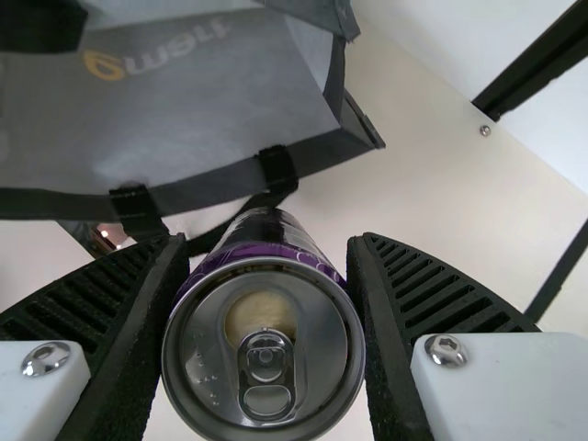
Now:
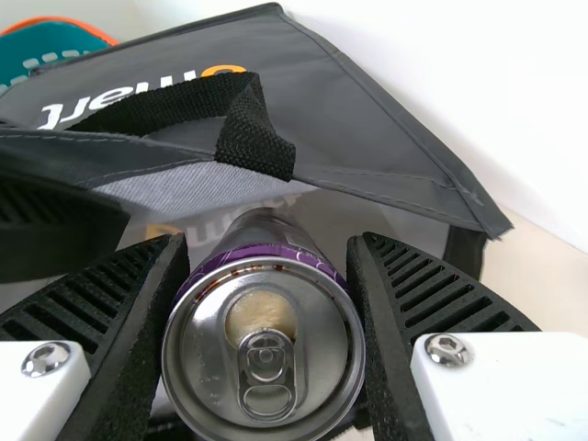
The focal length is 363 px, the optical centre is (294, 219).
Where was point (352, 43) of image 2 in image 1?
out of view
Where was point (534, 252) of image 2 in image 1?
[425, 93]
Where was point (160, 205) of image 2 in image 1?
[109, 8]
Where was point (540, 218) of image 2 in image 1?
[435, 64]
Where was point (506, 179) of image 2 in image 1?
[412, 26]
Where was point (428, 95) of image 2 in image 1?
out of view
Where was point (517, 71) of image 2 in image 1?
out of view
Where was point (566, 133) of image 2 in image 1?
out of view
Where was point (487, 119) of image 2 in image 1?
out of view
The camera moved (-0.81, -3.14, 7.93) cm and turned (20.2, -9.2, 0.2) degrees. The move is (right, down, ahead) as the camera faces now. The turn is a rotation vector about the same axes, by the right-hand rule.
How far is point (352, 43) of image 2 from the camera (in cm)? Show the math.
Match in image 1: out of view, so can't triangulate
Estimated depth ≈ 39.4 cm
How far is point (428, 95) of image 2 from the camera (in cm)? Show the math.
Match in image 1: out of view, so can't triangulate
Estimated depth ≈ 36.6 cm
